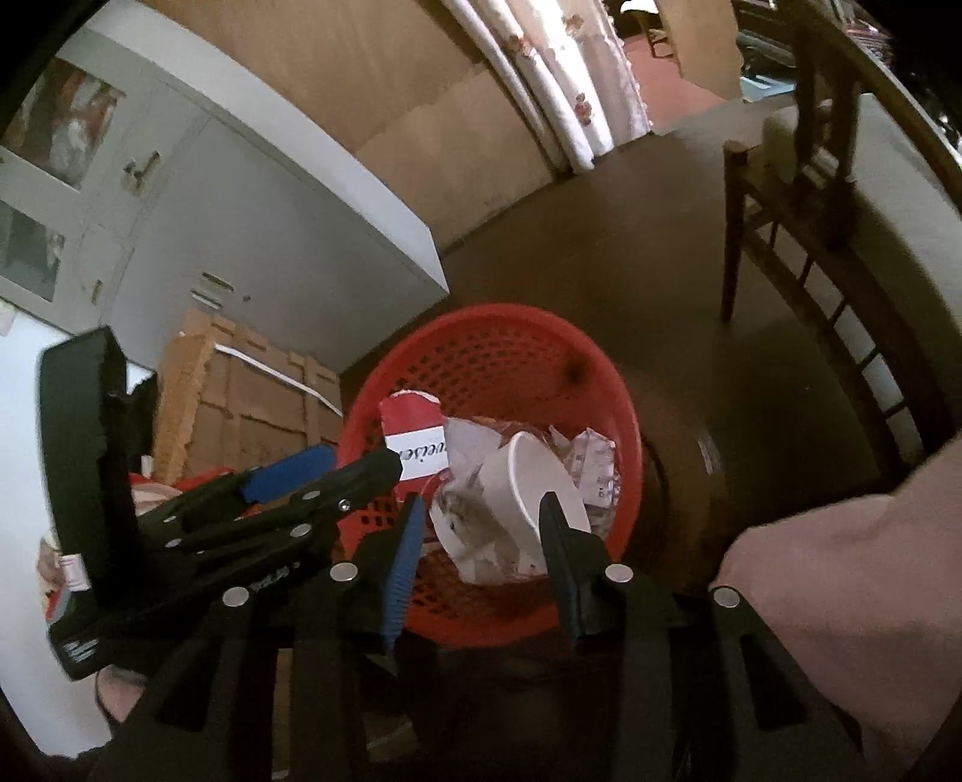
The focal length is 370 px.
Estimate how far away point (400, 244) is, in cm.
89.2
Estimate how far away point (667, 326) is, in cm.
74.0
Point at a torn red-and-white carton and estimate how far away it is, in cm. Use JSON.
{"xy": [412, 419], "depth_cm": 25.2}
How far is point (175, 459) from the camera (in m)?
0.54
